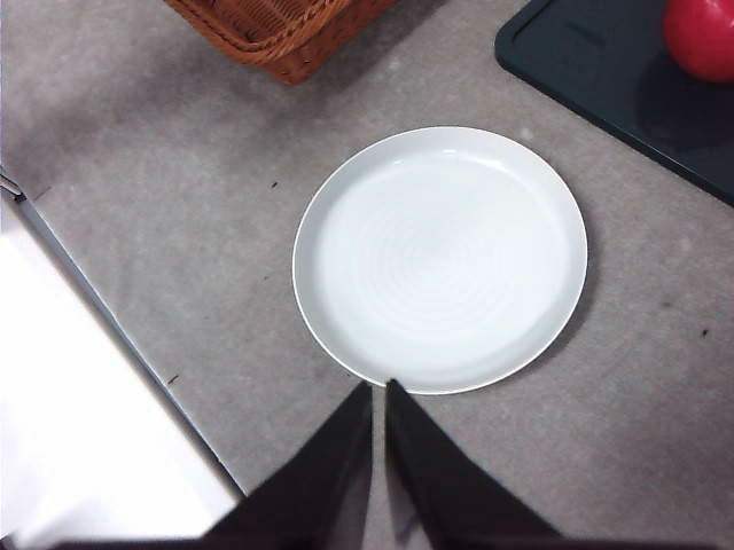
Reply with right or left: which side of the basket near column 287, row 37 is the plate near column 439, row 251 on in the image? right
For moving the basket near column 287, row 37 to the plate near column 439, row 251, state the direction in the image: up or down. down
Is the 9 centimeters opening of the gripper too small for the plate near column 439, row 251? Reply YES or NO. YES
